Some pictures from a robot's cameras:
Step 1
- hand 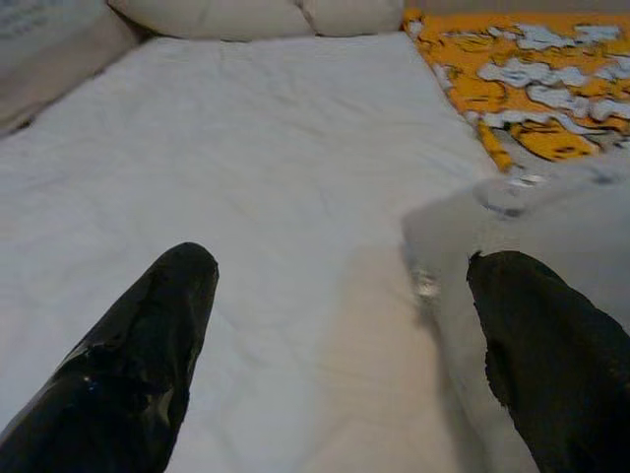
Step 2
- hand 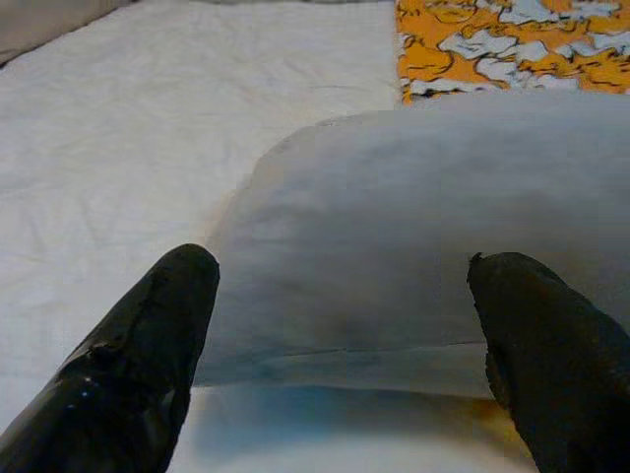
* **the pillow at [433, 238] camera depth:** 157 mm.
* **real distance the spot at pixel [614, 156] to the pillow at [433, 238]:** 82 mm.
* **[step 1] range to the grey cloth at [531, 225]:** 230 mm.
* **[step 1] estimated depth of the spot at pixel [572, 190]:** 239 mm.
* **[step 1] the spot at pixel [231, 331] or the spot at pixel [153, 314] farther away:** The spot at pixel [231, 331].
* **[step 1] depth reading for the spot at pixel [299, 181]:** 497 mm.
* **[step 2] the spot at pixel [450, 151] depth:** 170 mm.
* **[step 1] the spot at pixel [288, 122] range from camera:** 631 mm.
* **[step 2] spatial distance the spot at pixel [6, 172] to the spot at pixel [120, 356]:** 511 mm.
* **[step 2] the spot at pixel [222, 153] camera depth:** 485 mm.
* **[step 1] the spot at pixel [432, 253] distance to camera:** 303 mm.
